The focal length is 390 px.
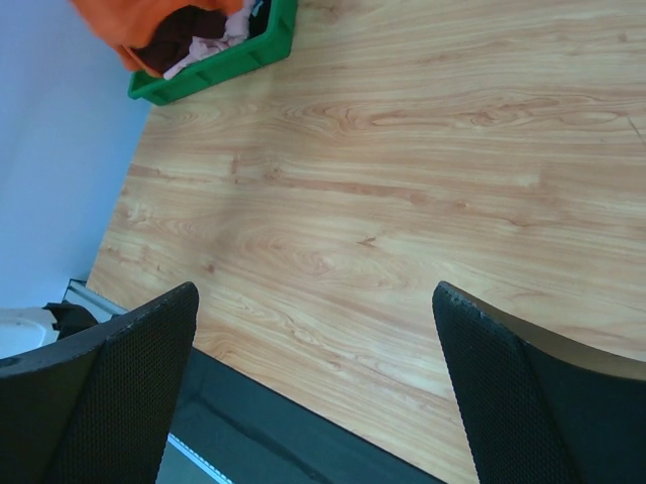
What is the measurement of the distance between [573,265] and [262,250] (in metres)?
0.36

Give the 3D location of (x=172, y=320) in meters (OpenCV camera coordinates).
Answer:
(-0.046, 0.025, 0.124)

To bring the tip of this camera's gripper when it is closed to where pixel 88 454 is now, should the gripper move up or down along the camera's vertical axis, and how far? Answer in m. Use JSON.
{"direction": "down", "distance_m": 0.024}

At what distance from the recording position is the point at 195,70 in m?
0.66

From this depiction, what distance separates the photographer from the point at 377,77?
1.687 feet

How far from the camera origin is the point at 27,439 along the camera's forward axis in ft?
0.21

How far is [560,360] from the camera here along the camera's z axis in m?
0.08

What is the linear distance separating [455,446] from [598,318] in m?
0.17

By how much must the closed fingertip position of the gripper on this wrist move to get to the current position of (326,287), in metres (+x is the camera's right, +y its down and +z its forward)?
(0.011, 0.037, 0.325)

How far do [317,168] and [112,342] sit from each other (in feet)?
1.50

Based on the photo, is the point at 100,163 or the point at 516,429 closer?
the point at 516,429

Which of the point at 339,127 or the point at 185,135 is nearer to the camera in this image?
the point at 339,127

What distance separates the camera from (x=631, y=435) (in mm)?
57

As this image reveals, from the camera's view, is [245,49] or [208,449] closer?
[208,449]

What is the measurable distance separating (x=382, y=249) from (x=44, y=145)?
0.69 m

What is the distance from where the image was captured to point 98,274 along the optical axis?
0.77m

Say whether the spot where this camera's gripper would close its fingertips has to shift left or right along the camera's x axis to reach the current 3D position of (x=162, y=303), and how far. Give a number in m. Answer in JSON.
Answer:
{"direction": "left", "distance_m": 0.047}

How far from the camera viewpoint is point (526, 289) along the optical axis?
1.165 ft

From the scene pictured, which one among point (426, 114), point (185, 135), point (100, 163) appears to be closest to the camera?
point (426, 114)

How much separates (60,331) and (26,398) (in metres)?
0.53

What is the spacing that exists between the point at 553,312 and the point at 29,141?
0.87 m

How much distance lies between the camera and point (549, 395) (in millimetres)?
76

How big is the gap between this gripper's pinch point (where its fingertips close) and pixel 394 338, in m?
0.29

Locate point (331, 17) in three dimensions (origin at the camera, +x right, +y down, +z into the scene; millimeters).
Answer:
(20, -340, 591)

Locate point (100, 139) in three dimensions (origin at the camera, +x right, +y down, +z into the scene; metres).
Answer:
(-0.456, -0.211, 0.810)

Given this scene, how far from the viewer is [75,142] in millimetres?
776

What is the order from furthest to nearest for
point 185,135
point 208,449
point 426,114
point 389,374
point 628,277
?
point 185,135, point 208,449, point 426,114, point 389,374, point 628,277
